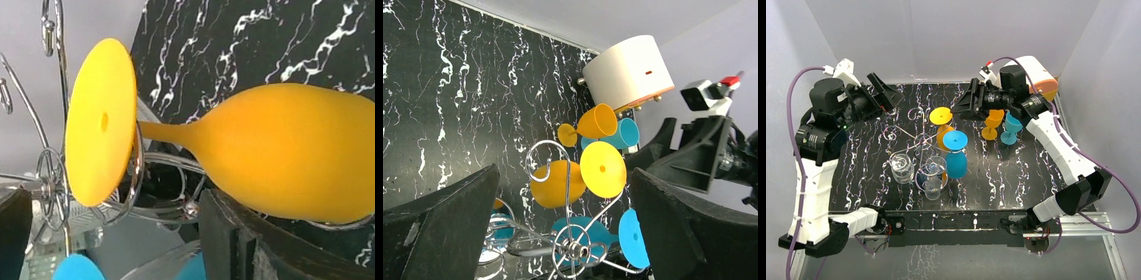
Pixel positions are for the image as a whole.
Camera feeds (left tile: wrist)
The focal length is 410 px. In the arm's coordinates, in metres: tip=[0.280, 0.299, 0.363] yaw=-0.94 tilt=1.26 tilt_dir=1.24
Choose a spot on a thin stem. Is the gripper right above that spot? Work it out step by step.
Thin stem: pixel (167, 137)
Going straight down, the gripper lands at: (310, 184)
Error right in the image ~ -0.033 m
Error up in the image ~ 0.024 m
Image right, in the arm's axes = (cos(yaw), sin(yaw)) = (cos(-0.94), sin(-0.94)) = (0.590, -0.808)
Image up, in the arm's axes = (-sin(yaw), cos(yaw)) = (0.808, 0.590)
Move = error right * image right + error up * image up = -0.033 * (0.590, -0.808) + 0.024 * (0.808, 0.590) = (0.000, 0.041) m
Goal = tip + move = (0.280, 0.299) + (0.000, 0.041) = (0.280, 0.340) m
Length of the move = sqrt(0.000**2 + 0.041**2) = 0.041 m
Lined up (within 0.02 m)? 0.041 >= 0.02, so no
